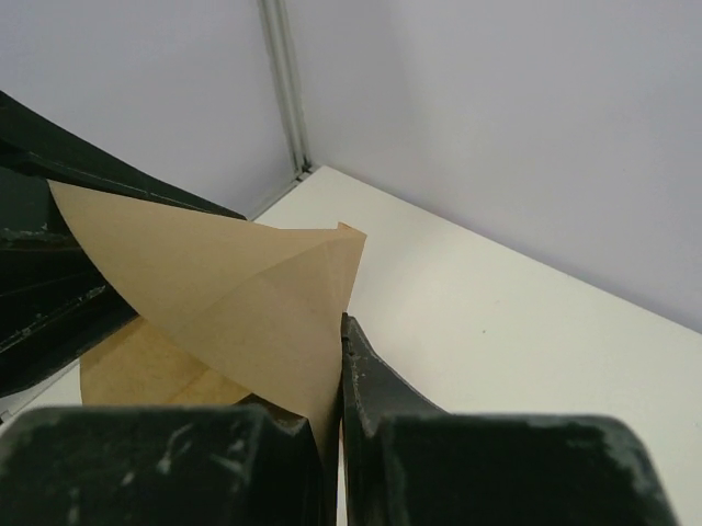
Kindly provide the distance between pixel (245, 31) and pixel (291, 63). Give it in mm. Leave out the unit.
94
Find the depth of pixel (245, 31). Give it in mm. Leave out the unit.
665
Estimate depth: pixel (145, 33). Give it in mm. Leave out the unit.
553
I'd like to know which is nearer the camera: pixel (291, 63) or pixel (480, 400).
pixel (480, 400)
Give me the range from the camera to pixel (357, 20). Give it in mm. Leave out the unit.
605
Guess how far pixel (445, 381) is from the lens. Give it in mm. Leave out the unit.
551
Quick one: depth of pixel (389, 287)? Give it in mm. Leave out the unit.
653
